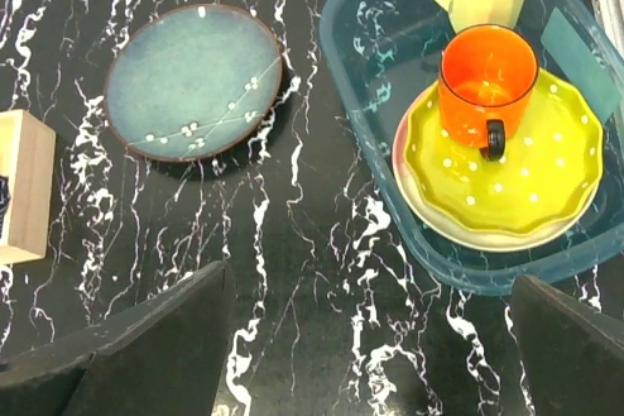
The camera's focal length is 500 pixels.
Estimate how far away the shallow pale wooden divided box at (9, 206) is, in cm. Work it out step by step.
Real size ≈ 16.9 cm
Edge pixels: (9, 111), (9, 263)
Size in pixels = 263 - 111 = 152 px
Depth = focal length * real size / size in pixels = 500 * 16.9 / 152 = 55.6 cm
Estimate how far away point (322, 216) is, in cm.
52.3
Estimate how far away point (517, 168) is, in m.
0.495
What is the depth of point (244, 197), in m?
0.539
